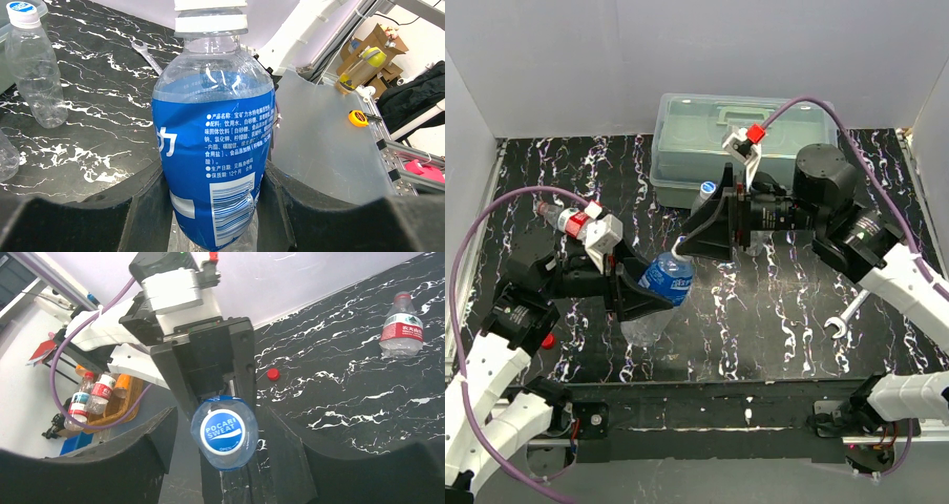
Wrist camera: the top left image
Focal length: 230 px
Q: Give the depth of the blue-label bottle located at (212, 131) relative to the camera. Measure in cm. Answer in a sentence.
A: The depth of the blue-label bottle located at (212, 131) is 9 centimetres.
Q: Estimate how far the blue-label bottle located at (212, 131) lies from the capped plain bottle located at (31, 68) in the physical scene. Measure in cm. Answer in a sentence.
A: The capped plain bottle located at (31, 68) and the blue-label bottle located at (212, 131) are 37 centimetres apart.
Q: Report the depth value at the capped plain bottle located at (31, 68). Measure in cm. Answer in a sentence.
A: The distance between the lens and the capped plain bottle located at (31, 68) is 32 centimetres.
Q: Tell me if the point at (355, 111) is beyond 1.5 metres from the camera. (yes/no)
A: No
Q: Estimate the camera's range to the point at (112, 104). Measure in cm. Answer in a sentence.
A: The point at (112, 104) appears at a camera distance of 49 centimetres.
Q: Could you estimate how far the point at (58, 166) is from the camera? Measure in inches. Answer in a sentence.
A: In this image, the depth of the point at (58, 166) is roughly 15 inches.
